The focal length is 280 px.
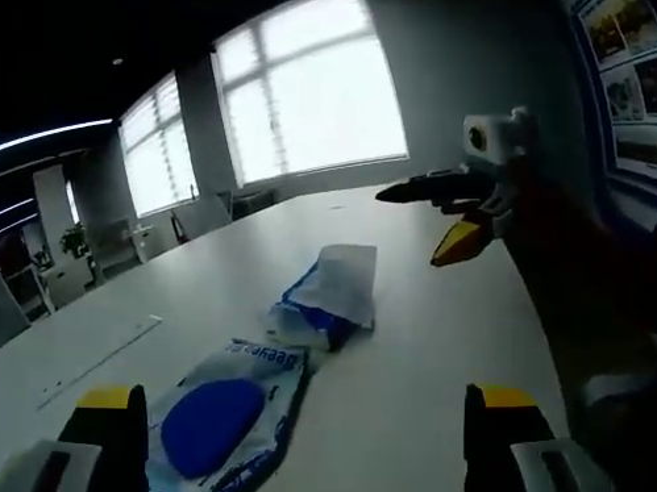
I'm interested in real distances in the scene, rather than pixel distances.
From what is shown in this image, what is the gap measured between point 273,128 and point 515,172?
2.671 m

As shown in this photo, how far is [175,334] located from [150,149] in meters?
4.308

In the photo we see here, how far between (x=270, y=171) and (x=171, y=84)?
214.6 cm

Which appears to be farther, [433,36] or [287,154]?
[287,154]

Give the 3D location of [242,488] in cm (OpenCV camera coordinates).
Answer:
(-5.8, 17.1, 13.4)

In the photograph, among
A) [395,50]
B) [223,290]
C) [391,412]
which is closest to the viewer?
[391,412]

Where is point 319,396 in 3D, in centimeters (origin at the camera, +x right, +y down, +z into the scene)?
(-0.7, 13.7, 22.8)

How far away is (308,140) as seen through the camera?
2452 millimetres

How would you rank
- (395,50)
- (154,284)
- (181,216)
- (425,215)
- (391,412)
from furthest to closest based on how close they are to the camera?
1. (395,50)
2. (181,216)
3. (425,215)
4. (154,284)
5. (391,412)

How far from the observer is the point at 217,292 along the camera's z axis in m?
0.518

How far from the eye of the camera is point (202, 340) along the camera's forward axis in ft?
1.154

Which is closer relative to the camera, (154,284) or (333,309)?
(333,309)

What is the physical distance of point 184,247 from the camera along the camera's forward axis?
1060 mm

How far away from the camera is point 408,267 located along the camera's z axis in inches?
18.35

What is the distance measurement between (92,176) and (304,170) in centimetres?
501.8

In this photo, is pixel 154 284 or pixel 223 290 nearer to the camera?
pixel 223 290

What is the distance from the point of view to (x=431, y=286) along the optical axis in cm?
38.7

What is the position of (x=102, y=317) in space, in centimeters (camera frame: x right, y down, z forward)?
(-53.5, 16.4, 48.4)

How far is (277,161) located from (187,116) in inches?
59.43

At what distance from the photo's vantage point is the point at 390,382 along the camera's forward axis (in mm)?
229

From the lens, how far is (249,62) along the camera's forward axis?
2403mm

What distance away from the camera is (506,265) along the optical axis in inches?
15.32

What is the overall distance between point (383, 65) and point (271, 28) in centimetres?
127.2
